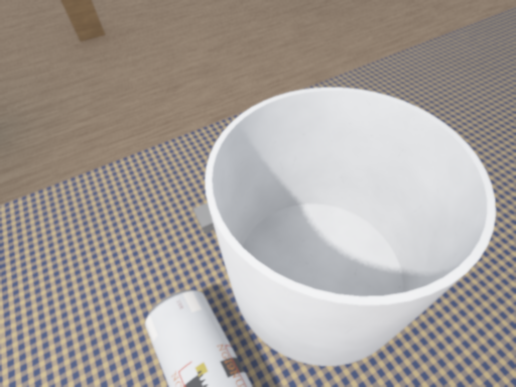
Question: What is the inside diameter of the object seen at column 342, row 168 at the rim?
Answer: 16.7 centimetres.

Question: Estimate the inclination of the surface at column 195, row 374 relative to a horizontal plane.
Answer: 9 deg.

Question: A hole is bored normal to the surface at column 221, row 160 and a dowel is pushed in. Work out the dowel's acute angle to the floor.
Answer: 1 deg.

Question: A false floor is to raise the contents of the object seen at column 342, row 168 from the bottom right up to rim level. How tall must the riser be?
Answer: 15.0 centimetres.

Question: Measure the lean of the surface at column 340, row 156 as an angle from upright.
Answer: 1 deg.

